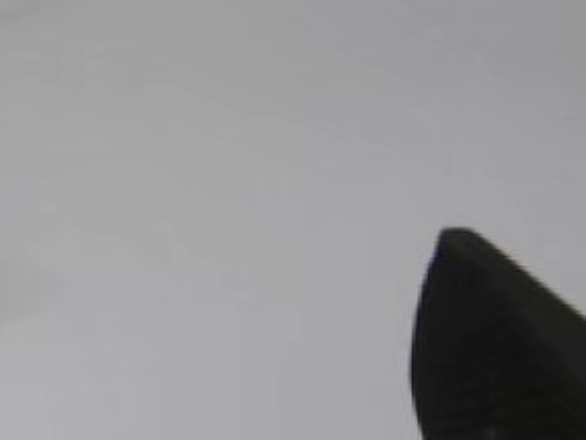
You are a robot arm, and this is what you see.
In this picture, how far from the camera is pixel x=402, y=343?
About 363 mm

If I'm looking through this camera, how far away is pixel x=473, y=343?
About 109 mm

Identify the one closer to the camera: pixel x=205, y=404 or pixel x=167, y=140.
Pixel x=205, y=404

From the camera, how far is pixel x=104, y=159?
About 402 mm

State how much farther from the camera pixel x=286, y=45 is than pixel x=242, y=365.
About 77 mm

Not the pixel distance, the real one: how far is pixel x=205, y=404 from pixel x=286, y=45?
About 165 mm

